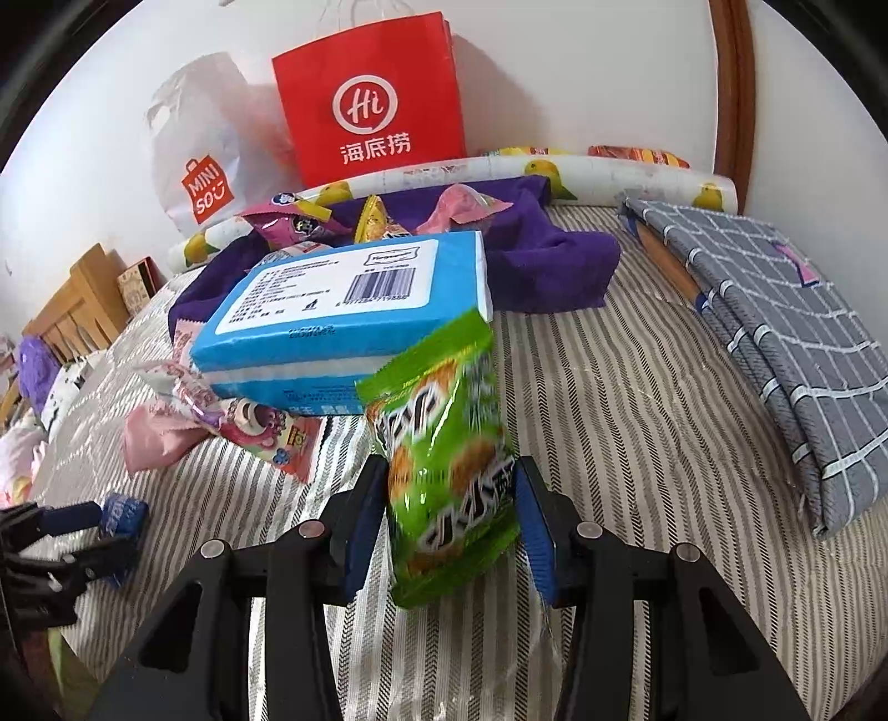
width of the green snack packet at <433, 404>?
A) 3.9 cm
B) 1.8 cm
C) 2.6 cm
A) 3.9 cm
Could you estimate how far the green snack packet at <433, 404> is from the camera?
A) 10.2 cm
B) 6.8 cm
A) 10.2 cm
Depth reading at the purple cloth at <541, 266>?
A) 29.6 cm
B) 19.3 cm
B) 19.3 cm
